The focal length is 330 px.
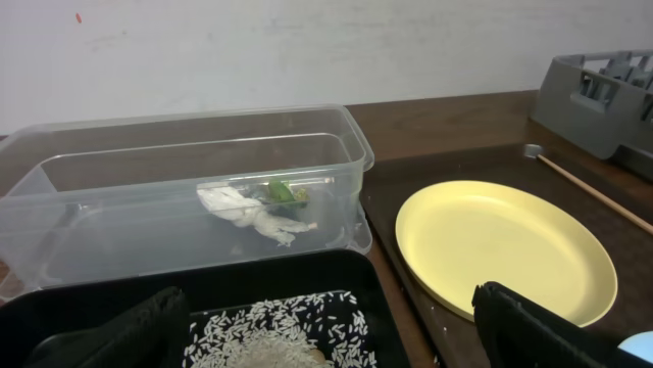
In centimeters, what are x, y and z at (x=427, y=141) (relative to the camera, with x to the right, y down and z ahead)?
(15.0, -6.5, 50.8)

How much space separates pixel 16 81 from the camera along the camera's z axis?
0.49m

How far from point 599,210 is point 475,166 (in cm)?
14.1

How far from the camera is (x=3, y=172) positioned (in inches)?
10.91

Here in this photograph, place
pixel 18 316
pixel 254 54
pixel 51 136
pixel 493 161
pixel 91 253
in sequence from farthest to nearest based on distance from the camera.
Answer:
pixel 254 54 > pixel 493 161 > pixel 51 136 > pixel 91 253 > pixel 18 316

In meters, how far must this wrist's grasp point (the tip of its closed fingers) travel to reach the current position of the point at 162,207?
0.20

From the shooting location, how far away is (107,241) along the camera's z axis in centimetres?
26.0

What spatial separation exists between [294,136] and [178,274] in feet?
0.61

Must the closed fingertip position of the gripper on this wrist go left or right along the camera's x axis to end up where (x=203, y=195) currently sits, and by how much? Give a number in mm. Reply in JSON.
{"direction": "left", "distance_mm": 93}

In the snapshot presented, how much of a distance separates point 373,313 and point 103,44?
1.745ft

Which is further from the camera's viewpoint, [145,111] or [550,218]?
[145,111]

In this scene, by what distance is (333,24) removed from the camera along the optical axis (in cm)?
54.0

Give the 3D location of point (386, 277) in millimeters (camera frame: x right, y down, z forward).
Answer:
(51, 83, 294)

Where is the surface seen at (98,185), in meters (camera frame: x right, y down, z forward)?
(-0.249, 0.001, 0.355)

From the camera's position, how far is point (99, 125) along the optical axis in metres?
0.33

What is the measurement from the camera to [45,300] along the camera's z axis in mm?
234

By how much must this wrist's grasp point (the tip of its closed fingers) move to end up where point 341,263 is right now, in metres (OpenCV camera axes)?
(0.011, 0.030, 0.174)

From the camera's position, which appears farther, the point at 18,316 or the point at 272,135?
the point at 272,135

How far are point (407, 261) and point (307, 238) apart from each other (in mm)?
91

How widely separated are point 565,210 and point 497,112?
0.913 feet

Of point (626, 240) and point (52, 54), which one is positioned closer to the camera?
point (626, 240)

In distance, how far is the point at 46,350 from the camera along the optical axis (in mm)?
238

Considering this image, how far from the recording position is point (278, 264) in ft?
0.86

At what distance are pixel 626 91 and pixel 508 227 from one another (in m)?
0.27

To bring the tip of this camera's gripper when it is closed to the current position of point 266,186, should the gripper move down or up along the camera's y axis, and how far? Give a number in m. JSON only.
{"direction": "up", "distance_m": 0.032}

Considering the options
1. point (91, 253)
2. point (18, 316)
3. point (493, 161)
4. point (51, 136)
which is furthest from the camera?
point (493, 161)

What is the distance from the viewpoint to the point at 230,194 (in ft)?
0.83
